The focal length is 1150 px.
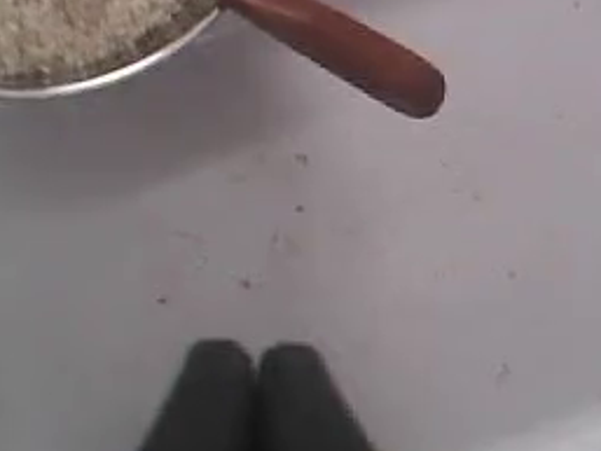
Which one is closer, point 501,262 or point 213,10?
point 213,10

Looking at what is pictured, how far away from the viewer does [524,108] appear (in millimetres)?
395

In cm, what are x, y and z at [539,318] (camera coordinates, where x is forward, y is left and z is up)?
(39.9, -8.1, -3.2)

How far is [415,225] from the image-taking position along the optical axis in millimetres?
387

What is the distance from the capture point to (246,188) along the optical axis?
1.224 ft

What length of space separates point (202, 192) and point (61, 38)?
76mm

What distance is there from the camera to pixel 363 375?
385 millimetres

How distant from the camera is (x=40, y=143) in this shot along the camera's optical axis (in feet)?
1.18

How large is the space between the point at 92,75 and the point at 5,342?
0.317 feet

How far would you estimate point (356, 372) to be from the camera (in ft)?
1.26

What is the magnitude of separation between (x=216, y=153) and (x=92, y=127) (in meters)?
0.04

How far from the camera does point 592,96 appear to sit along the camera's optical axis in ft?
1.32

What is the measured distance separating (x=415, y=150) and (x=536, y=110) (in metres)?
0.05

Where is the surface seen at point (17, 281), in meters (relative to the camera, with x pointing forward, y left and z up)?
(0.358, 0.088, -0.017)

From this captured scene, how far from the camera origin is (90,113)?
361 mm

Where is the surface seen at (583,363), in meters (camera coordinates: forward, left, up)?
(0.403, -0.097, -0.047)

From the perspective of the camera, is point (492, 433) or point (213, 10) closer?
point (213, 10)

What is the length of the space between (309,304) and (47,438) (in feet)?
0.31

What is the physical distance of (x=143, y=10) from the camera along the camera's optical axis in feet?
1.05

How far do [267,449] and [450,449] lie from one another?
1.003 feet
